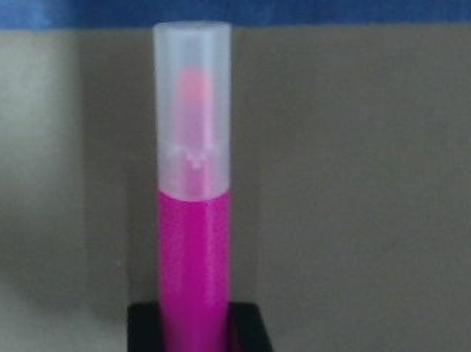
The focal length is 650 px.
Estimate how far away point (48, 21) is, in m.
0.14
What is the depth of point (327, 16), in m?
0.14
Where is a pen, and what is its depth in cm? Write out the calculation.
Position in the image: (189, 48)
Edge pixels: (160, 234), (227, 234)
Apparent span = 227 - 160 = 67 px
True span ≈ 1.5 cm
Distance = focal length * true span / apparent span = 650 * 1.5 / 67 = 14.6 cm
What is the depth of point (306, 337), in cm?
16.2
